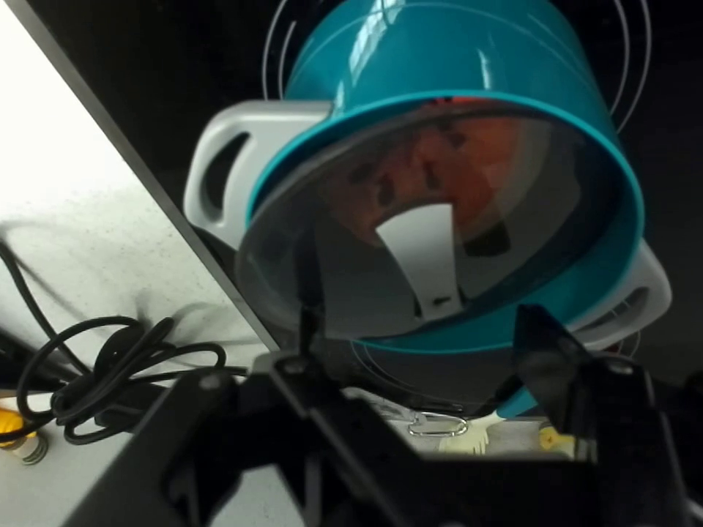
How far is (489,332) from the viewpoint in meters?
0.197

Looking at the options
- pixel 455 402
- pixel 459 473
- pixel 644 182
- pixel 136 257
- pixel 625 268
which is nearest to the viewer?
pixel 459 473

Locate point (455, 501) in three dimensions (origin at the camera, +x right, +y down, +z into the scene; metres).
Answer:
(0.014, 0.033, 0.076)

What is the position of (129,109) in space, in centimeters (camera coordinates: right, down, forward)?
(-9.6, -6.7, 22.7)

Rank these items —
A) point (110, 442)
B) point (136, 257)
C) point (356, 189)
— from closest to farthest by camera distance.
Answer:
point (356, 189) < point (136, 257) < point (110, 442)

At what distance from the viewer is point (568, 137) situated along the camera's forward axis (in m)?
0.128

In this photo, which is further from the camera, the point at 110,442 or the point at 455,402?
the point at 110,442

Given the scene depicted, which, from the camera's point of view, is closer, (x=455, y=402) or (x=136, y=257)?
(x=136, y=257)

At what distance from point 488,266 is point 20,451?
24.49 inches

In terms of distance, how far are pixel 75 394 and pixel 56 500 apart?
1.022 ft

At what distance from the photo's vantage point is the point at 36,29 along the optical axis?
20.1 centimetres

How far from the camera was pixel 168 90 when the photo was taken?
218mm

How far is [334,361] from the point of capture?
0.403 metres

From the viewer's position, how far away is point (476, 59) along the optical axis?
0.127 metres

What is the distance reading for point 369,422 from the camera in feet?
0.315

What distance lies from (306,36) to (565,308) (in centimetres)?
13.0

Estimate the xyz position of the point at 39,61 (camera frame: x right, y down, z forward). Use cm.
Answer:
(-12.8, -8.3, 21.3)

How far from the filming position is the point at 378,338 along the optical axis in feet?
0.652

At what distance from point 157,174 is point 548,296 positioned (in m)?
0.185

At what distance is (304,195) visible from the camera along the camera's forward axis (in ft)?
0.439

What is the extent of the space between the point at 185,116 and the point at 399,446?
7.25 inches

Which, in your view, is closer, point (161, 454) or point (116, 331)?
point (161, 454)

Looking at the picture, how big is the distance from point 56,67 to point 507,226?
0.619 ft
